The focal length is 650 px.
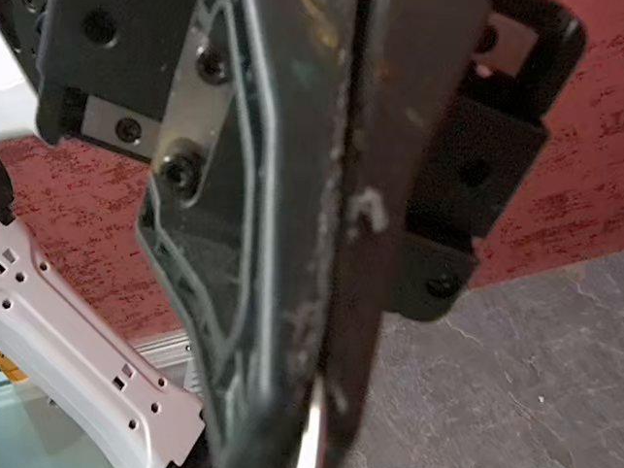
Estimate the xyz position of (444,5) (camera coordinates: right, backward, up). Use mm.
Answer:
(20, -103, 33)

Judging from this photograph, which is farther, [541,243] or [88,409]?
[541,243]

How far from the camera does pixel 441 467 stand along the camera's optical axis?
1.849 feet

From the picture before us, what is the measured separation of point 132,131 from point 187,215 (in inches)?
1.46

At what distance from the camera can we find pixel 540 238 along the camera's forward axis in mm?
756

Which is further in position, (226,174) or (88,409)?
(88,409)

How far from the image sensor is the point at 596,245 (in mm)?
766

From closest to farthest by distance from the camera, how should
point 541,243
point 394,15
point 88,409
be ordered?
point 394,15 < point 88,409 < point 541,243

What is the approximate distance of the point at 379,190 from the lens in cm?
7.8

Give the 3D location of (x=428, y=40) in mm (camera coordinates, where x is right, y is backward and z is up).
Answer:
(17, -97, 27)

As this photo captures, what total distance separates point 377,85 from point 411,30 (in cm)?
1.4

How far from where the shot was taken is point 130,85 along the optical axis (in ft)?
0.424

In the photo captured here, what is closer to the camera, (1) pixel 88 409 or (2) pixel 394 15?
(2) pixel 394 15

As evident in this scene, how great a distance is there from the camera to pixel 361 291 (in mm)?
71

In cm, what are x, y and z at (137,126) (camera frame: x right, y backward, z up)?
(-4.0, -14.4, 2.3)

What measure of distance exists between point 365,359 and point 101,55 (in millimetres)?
87

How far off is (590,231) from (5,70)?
26.12 inches

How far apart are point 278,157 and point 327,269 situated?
14mm

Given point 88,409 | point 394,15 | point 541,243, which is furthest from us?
point 541,243

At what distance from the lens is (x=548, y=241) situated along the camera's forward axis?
2.488 feet

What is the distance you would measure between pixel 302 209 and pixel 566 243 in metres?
0.746

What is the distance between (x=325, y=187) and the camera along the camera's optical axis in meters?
0.074

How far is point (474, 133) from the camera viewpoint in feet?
0.447
